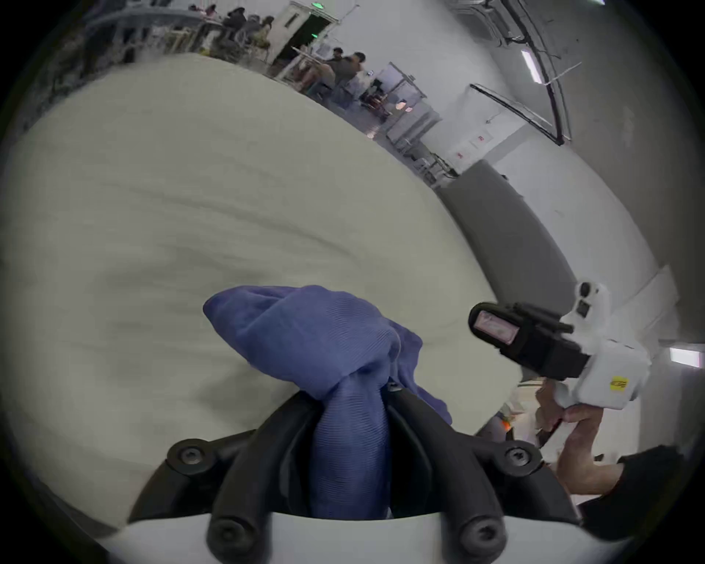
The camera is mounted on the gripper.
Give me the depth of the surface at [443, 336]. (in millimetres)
Approx. 406 millimetres
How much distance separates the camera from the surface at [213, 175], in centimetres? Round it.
Approx. 23 centimetres
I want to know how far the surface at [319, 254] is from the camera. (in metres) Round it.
Approx. 0.29 metres
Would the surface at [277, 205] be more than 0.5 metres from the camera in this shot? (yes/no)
No
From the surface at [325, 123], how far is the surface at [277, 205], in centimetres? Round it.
Approx. 68 centimetres
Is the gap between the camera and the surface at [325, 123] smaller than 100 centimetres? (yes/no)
Yes
